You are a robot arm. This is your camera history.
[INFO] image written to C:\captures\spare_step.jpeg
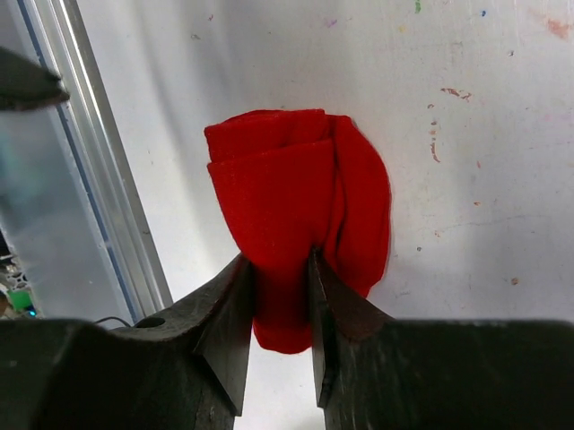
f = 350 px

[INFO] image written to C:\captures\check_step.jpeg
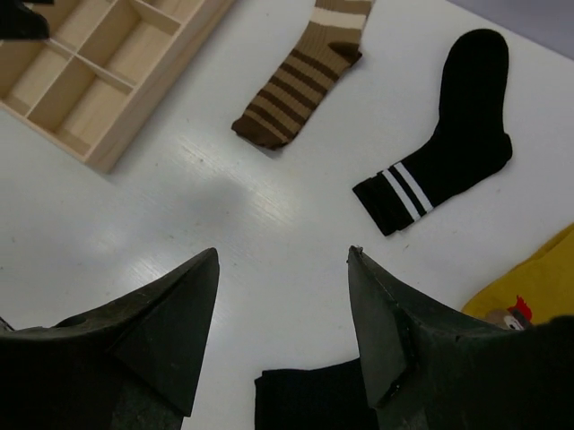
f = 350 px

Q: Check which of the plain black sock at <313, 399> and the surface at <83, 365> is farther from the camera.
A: the plain black sock at <313, 399>
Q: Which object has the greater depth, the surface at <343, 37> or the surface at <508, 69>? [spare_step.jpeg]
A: the surface at <343, 37>
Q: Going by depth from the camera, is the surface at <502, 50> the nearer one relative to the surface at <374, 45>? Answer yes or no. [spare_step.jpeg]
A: yes
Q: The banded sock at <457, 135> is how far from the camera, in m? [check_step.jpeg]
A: ~0.432 meters
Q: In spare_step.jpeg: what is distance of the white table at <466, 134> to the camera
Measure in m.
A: ~0.108 meters
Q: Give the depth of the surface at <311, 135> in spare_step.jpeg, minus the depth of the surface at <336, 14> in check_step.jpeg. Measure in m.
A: -0.372 meters
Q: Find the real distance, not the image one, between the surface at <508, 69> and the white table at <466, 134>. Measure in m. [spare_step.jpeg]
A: ~0.020 meters
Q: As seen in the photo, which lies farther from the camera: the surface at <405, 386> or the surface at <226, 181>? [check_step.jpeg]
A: the surface at <226, 181>
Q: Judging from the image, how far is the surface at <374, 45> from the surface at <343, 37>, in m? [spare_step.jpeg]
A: ~0.013 meters
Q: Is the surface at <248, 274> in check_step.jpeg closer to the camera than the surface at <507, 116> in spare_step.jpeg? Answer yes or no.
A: no
